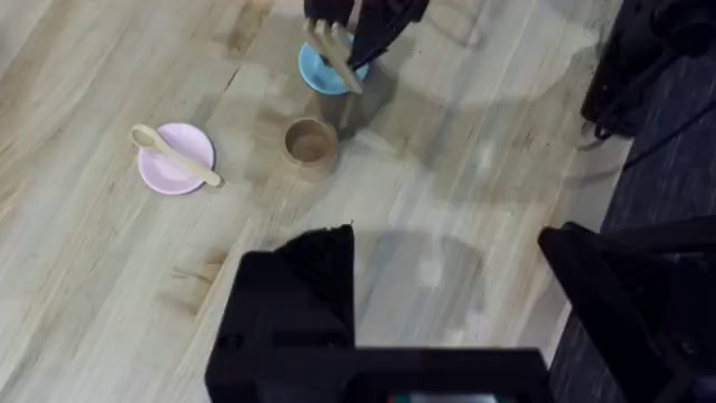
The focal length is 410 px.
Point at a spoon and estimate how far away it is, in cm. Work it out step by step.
Pixel: (145, 136)
Edge pixels: (131, 129), (220, 178)
Apparent size = √((220 − 131)² + (178 − 129)²) = 102 px
Real size ≈ 11.2 cm
Depth = focal length × real size ÷ apparent size = 410 × 11.2 ÷ 102 = 45.0 cm
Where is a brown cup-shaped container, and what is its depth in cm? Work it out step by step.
Pixel: (309, 147)
Edge pixels: (282, 149), (337, 149)
Apparent size = 337 − 282 = 55 px
Real size ≈ 5.3 cm
Depth = focal length × real size ÷ apparent size = 410 × 5.3 ÷ 55 = 39.5 cm
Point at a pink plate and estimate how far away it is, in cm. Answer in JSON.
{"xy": [165, 177], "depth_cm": 43.7}
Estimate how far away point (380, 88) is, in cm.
47.0
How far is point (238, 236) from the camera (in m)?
0.435
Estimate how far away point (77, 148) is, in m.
0.443
